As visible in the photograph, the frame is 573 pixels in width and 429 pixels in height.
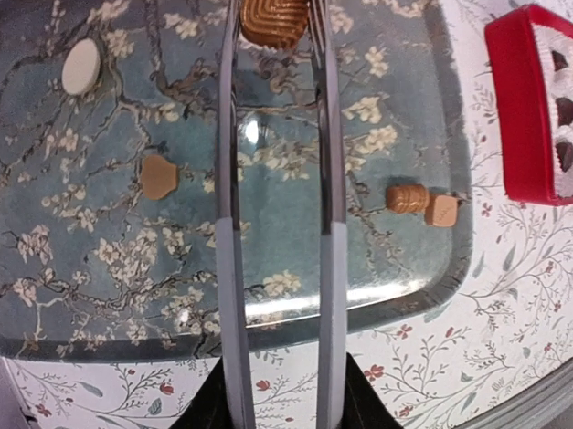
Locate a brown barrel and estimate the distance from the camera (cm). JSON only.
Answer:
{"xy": [406, 196], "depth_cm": 20.5}

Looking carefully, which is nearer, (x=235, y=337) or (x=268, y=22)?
(x=235, y=337)

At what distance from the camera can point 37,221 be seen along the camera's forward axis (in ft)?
0.59

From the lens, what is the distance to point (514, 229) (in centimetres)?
25.4

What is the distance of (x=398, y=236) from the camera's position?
0.23 m

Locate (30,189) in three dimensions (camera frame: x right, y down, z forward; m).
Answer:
(-0.190, -0.018, 0.177)

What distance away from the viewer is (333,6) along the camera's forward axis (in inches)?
7.73

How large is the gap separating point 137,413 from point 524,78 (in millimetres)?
447

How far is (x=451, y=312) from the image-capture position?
0.25 meters

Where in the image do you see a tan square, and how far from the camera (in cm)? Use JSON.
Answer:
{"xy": [441, 210], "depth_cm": 22.0}

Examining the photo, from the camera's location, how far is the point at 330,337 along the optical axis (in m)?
0.07

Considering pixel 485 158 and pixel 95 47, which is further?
pixel 485 158

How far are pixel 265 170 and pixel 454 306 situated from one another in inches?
8.24

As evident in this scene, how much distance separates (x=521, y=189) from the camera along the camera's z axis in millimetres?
225

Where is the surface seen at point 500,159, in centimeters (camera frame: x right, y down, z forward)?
(20.0, -5.1, 24.1)

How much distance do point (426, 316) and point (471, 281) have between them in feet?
0.18

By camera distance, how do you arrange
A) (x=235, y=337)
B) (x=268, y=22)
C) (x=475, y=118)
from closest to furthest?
(x=235, y=337), (x=268, y=22), (x=475, y=118)

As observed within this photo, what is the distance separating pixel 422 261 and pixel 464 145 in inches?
3.88

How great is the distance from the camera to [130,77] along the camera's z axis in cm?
18.0

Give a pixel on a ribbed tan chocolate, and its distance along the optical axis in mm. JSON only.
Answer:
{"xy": [274, 19], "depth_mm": 105}
